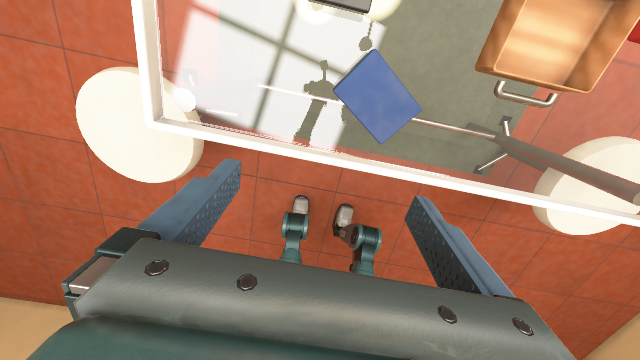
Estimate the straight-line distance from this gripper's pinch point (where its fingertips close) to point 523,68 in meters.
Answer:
0.446

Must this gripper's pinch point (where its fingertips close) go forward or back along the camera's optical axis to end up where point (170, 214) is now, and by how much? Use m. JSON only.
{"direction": "back", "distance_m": 0.064}

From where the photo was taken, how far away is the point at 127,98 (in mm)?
672

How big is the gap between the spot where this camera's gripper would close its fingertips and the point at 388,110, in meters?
0.299

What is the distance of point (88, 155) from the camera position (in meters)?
1.264

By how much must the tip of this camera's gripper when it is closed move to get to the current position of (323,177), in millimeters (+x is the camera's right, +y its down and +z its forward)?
(15, -21, 1145)

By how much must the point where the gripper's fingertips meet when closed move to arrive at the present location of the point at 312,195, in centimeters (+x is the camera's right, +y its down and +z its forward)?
(-4.8, 8.1, 119.5)

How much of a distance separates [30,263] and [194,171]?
4.810 feet

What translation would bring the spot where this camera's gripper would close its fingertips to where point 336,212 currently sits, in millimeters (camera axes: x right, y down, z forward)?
(92, 182, 1222)

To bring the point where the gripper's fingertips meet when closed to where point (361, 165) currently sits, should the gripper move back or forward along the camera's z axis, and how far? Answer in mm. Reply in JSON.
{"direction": "forward", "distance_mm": 319}

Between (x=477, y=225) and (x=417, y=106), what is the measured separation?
1.347 m

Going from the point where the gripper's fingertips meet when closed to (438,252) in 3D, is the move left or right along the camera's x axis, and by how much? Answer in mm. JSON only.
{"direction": "right", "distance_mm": 54}

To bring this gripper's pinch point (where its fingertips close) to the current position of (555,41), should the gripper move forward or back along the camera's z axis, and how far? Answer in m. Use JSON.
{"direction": "forward", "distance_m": 0.216}

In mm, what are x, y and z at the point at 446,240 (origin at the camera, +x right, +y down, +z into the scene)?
(61, 29, 113)

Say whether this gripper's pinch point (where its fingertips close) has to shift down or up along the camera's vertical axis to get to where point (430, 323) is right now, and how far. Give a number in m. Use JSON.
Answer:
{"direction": "down", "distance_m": 0.027}

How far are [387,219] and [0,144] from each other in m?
2.141

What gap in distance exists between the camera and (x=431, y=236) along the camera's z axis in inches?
4.88

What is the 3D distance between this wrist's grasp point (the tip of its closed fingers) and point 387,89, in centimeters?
29.9

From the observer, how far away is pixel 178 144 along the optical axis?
2.388 ft

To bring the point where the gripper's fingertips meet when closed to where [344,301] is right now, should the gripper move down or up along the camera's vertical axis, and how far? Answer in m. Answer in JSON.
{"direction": "down", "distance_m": 0.022}
